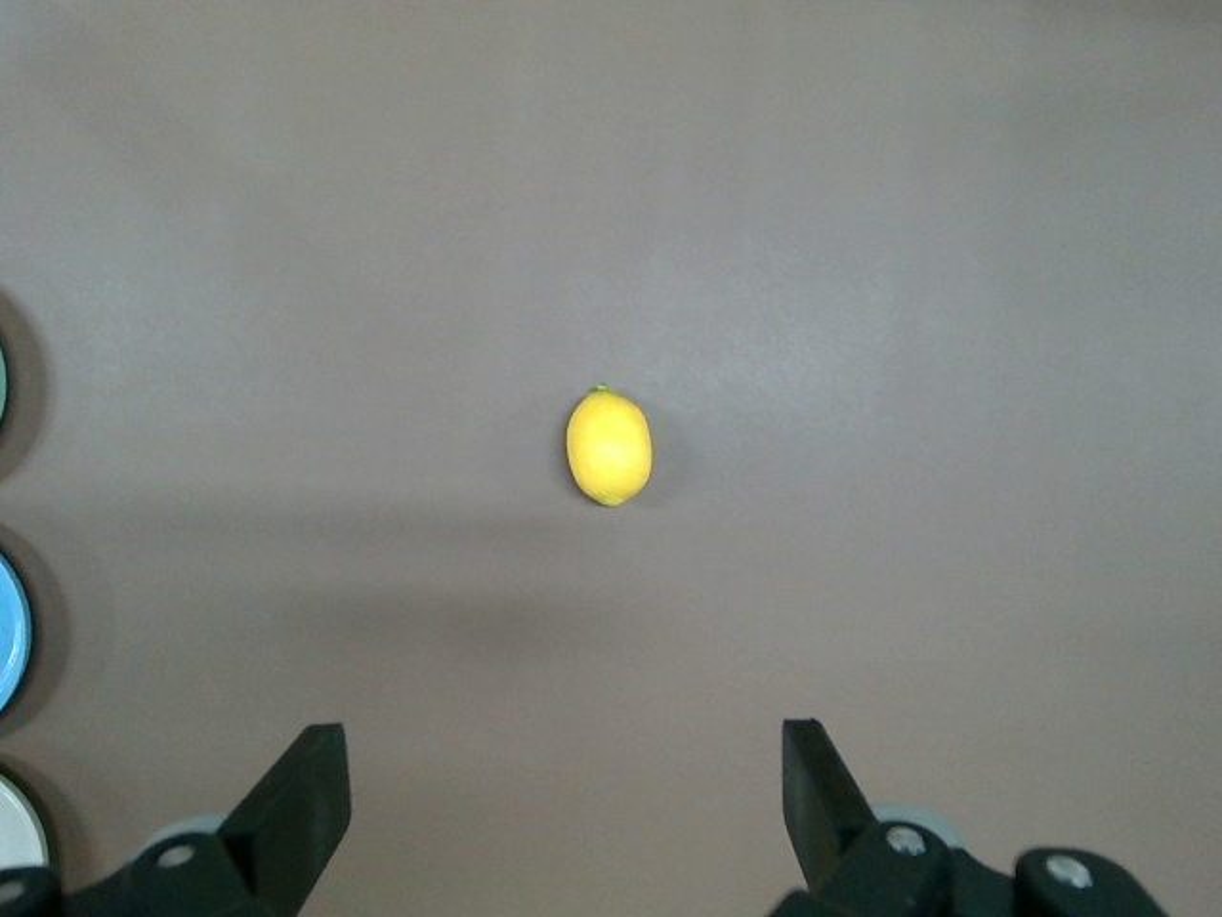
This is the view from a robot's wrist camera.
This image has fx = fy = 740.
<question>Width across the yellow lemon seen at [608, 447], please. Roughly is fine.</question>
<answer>around 7 cm</answer>
